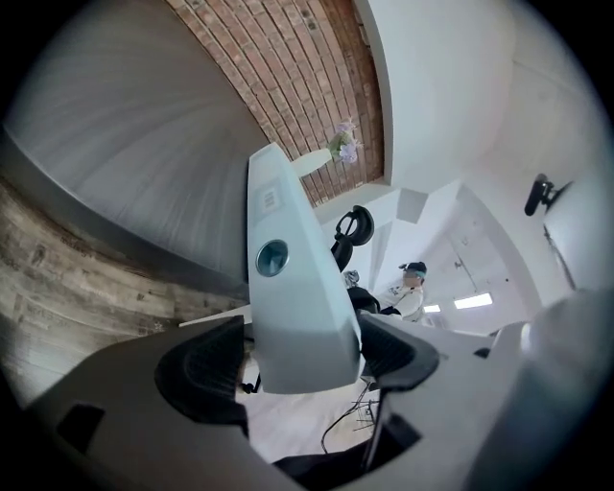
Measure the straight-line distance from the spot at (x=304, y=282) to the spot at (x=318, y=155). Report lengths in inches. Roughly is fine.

22 in

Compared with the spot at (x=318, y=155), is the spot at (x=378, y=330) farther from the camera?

no

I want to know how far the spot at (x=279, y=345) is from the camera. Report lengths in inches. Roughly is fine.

3 in

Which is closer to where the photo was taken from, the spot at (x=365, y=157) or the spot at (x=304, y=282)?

the spot at (x=304, y=282)

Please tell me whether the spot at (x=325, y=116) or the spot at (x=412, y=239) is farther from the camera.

the spot at (x=412, y=239)

